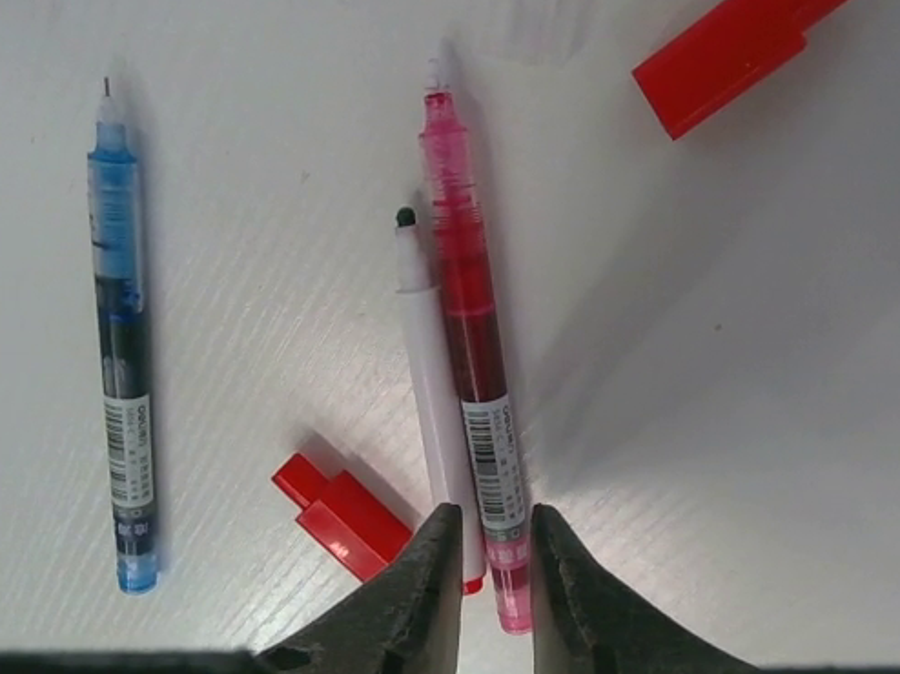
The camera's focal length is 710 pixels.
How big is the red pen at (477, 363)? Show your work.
Real size ≈ 12.2 cm
Endpoints: (431, 63), (520, 633)
Apparent size = √((520 − 431)² + (633 − 63)²) = 577 px
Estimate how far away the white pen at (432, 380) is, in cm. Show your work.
Real size ≈ 8.6 cm
Endpoints: (401, 210), (472, 592)
Apparent size = √((472 − 401)² + (592 − 210)²) = 389 px
Distance from the camera = focal length × real size ÷ apparent size = 710 × 8.6 ÷ 389 = 15.7 cm
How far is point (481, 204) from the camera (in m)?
0.135
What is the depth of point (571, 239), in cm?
13.5
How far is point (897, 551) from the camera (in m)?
0.148
